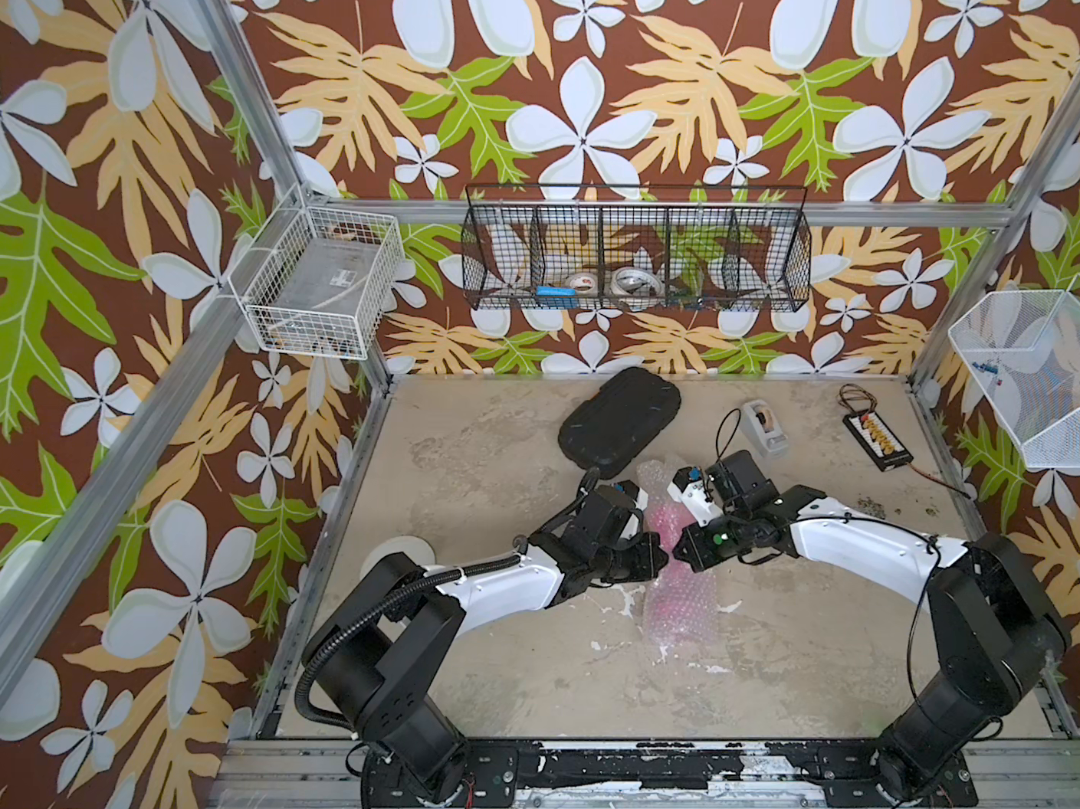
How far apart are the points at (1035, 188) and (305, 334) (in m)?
1.16
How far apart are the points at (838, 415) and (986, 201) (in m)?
0.45
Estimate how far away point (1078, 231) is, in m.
0.84
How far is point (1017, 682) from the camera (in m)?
0.46
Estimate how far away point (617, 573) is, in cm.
77.2
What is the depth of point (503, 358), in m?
1.25
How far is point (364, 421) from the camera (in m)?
1.22
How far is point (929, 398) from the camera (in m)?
1.25
